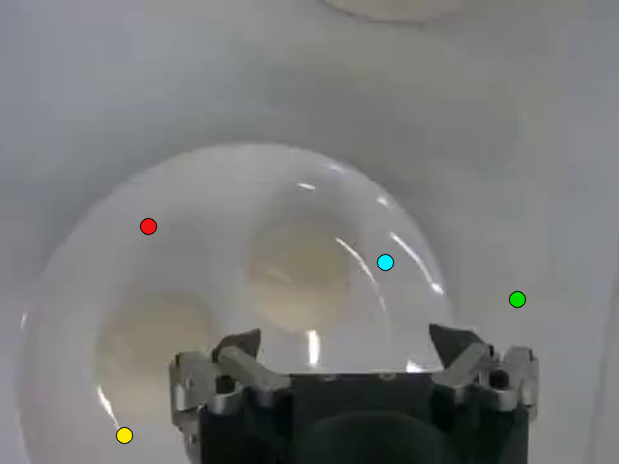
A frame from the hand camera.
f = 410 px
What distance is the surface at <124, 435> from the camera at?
0.293 meters
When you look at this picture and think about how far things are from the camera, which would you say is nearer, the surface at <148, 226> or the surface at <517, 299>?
The surface at <148, 226>
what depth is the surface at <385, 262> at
0.325 meters
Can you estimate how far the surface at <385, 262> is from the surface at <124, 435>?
0.228 meters
